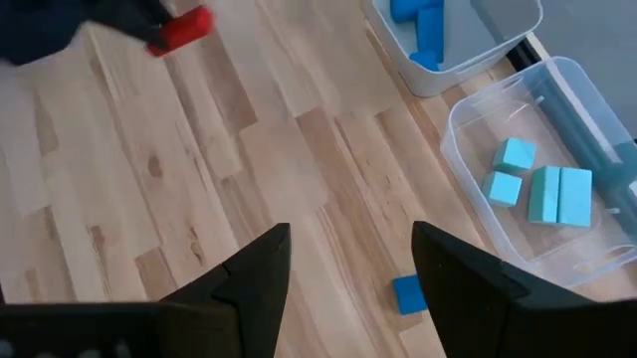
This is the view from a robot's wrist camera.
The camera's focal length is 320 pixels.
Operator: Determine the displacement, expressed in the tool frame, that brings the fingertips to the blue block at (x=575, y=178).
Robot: 0.258 m right / 0.063 m down / 0.225 m forward
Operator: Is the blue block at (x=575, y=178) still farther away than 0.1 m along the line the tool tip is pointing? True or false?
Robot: True
